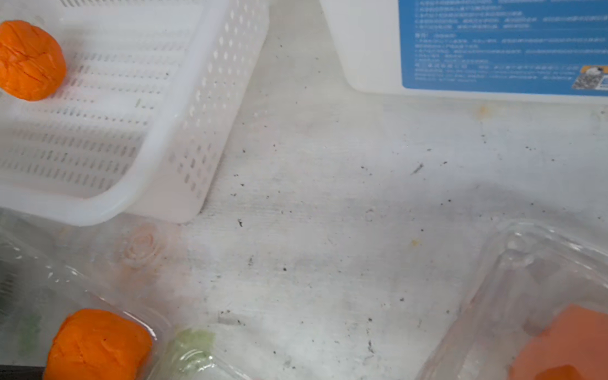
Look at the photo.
How far is pixel (297, 306) from pixel (466, 258) in centimeters? Roughly is fine.
around 11 centimeters
Of pixel (297, 306) and pixel (589, 3), which sits deeper in the scene?
pixel (297, 306)
is the camera less than 12 centimeters away from pixel (444, 290)
Yes or no?
no
distance from camera to pixel (466, 137) in centimeters? Roughly is fine.
around 26 centimeters
Which one is less deep in the scene, pixel (466, 258) or pixel (160, 98)?
pixel (466, 258)
Is pixel (124, 7) less than 80 centimeters away from where the picture was taken? Yes or no?
yes
